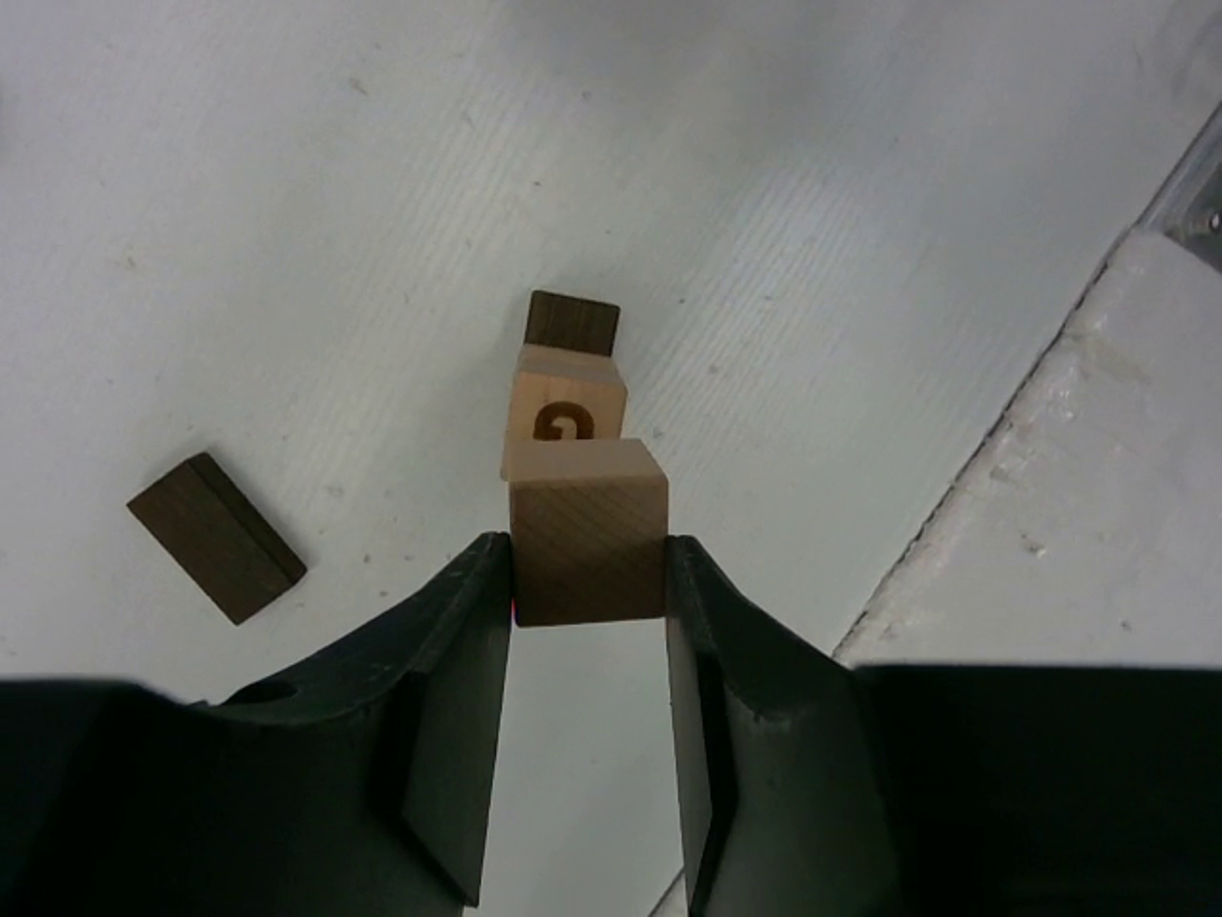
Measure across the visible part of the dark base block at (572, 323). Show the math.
Physical span ≈ 2.9 cm
Opposite edges: (529, 315), (616, 332)
Span in pixels = √((616 − 529)² + (332 − 315)²) = 89 px
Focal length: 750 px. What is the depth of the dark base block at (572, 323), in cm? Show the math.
Distance = focal length × physical span ÷ span in pixels = 750 × 2.9 ÷ 89 = 24.4 cm
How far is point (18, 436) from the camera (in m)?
0.270
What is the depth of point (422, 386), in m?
0.277
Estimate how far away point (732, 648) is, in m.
0.088
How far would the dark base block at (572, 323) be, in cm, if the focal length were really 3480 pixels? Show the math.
Distance = focal length × physical span ÷ span in pixels = 3480 × 2.9 ÷ 89 = 113.4 cm
